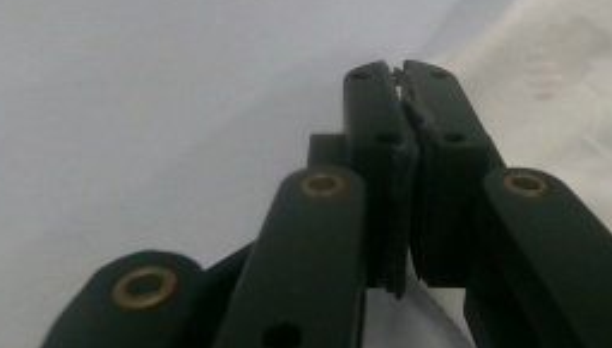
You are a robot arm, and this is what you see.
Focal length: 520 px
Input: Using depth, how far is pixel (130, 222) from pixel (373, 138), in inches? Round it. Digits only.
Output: 2
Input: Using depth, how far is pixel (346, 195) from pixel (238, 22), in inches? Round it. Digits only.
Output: 2
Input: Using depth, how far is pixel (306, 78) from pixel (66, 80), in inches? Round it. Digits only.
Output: 2
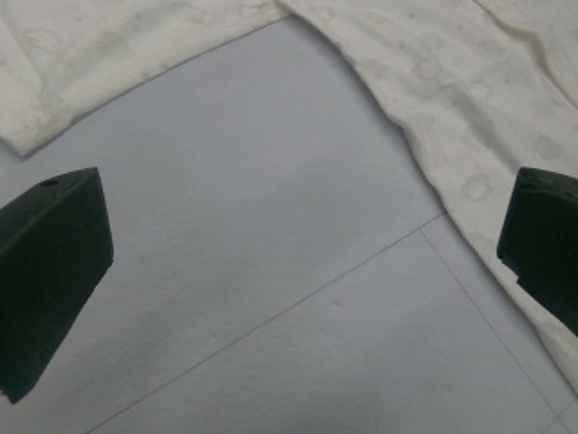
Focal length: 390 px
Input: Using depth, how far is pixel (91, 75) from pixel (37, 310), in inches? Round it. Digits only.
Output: 6
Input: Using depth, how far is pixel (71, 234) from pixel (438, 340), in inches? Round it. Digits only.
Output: 6
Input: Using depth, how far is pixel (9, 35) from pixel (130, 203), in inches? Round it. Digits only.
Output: 4
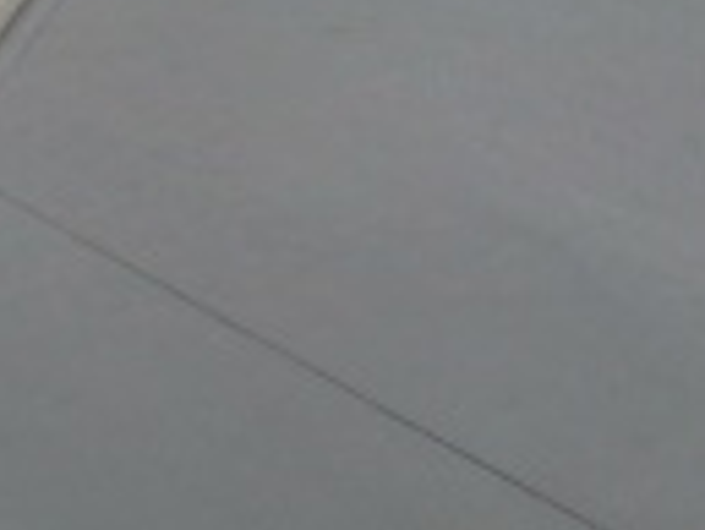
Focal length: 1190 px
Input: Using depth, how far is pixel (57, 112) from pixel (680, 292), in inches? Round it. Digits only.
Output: 4
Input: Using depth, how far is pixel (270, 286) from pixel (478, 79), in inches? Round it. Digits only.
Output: 2
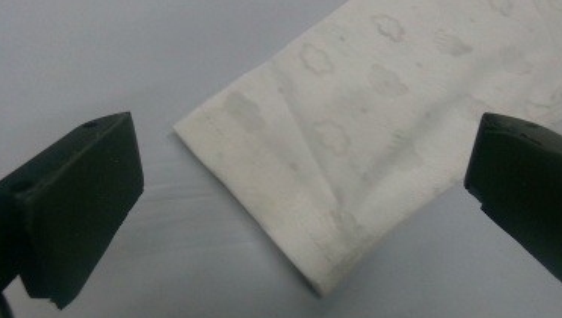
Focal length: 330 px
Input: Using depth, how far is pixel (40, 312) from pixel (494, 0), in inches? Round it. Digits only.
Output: 10
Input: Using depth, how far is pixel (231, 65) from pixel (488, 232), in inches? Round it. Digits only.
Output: 5
